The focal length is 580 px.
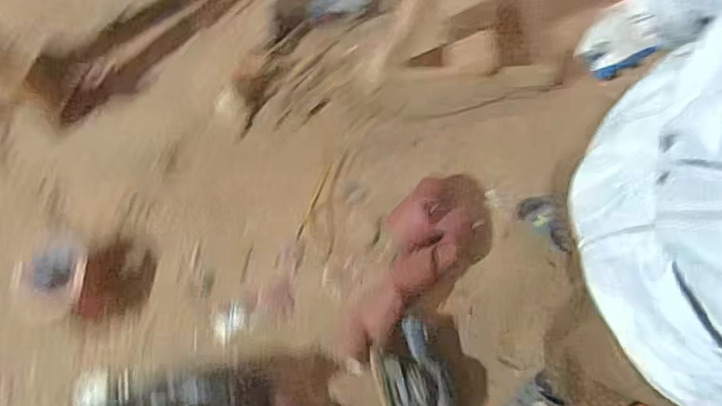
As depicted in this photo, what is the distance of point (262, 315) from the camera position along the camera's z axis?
53.94 inches

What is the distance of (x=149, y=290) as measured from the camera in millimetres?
1426

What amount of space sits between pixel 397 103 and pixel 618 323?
1098 mm

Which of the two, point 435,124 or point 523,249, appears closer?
point 523,249

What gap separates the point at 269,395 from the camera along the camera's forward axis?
130.1 cm

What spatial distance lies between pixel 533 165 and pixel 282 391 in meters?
0.814

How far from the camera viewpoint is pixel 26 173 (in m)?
1.649

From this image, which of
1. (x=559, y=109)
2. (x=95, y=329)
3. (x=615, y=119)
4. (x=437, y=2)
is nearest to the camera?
(x=615, y=119)

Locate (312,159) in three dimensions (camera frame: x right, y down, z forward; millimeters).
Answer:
(-137, -122, 1621)

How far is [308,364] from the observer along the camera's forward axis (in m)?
1.340

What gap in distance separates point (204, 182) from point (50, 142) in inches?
18.77

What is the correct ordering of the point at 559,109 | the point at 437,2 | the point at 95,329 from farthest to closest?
1. the point at 437,2
2. the point at 559,109
3. the point at 95,329

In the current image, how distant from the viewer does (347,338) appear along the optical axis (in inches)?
53.45

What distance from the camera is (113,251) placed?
141.9 cm

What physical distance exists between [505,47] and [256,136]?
720 millimetres

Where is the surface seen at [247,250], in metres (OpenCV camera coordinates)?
(-0.300, 0.127, 1.530)

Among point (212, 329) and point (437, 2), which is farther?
point (437, 2)

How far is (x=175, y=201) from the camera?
152.2cm

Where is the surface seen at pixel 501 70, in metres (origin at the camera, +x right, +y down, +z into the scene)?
(0.375, -0.352, 1.531)

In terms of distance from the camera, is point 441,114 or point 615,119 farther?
point 441,114

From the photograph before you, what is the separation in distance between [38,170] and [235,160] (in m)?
0.580

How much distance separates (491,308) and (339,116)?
673mm

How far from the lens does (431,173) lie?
144.9 cm
